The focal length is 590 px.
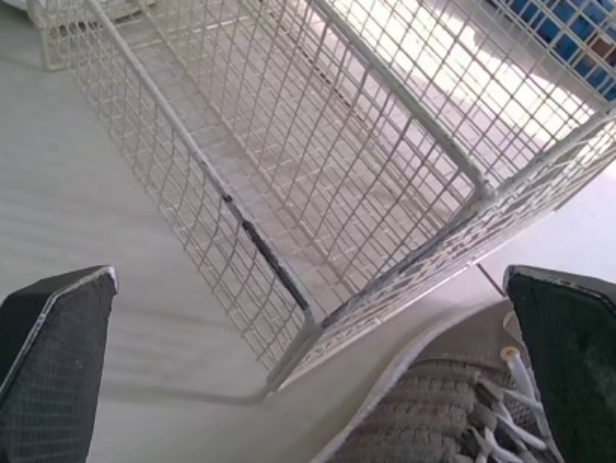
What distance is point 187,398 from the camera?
26.7cm

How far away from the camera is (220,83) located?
0.383 metres

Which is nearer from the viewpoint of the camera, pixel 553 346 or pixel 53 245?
pixel 553 346

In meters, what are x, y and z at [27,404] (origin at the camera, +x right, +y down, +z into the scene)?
(-0.032, 0.020, 0.063)

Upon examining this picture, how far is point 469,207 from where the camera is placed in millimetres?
191

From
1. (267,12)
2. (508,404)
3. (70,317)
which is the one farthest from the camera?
(267,12)

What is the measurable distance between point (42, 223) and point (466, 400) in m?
0.225

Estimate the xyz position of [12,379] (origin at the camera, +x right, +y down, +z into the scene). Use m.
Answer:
(-0.033, 0.016, 0.061)

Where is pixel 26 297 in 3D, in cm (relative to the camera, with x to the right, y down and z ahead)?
(-3.7, 0.9, 7.4)

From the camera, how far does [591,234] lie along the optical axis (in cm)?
39.8

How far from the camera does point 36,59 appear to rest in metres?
0.352

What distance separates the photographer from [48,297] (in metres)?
0.074

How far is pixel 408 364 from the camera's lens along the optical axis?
277 mm

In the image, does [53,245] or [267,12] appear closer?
[53,245]

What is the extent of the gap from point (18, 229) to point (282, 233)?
14.1 cm

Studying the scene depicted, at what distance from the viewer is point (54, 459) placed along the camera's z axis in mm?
70

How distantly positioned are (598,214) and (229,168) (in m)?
0.257

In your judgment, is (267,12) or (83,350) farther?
(267,12)

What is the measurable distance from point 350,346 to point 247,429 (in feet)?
0.229

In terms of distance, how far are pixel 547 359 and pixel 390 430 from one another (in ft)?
0.516

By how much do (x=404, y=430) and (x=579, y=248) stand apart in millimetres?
218

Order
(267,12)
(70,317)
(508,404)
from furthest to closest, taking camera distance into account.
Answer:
(267,12) > (508,404) > (70,317)

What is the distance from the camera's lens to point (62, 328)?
0.247ft
